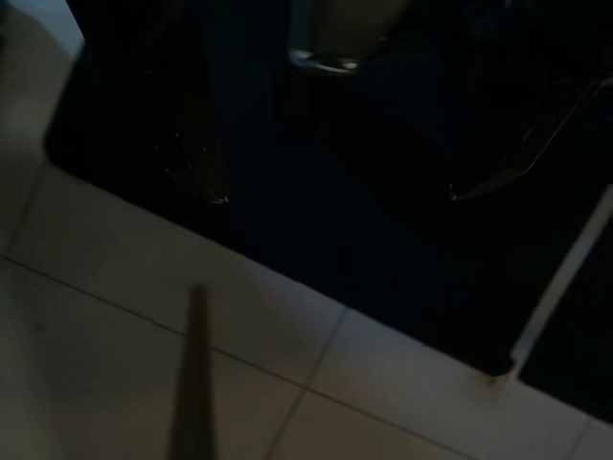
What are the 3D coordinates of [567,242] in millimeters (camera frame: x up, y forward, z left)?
(-10, 699, -484)

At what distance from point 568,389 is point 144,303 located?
0.831 metres

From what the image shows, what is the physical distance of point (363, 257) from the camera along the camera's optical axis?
0.680 metres

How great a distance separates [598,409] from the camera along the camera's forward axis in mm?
756

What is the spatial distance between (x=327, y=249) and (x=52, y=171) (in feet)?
1.591

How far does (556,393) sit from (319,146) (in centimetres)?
67.1

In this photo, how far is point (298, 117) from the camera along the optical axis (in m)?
0.635

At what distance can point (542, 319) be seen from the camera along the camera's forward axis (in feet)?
2.359

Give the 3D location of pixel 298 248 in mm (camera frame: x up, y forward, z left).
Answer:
(-20, 671, 14)

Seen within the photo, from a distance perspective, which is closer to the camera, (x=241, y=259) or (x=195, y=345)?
(x=195, y=345)

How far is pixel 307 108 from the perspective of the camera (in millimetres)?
631

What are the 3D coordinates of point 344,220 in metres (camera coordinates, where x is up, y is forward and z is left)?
(0.029, 0.667, -0.066)

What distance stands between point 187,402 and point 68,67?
0.566 meters

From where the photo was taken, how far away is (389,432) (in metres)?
0.745

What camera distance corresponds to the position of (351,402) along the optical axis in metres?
0.731

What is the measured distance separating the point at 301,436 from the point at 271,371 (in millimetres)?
151

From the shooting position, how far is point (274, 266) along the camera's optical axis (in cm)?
67.4

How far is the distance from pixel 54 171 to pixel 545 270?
0.892 m

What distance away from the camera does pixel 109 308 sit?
26.45 inches

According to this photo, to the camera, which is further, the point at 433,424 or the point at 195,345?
the point at 433,424
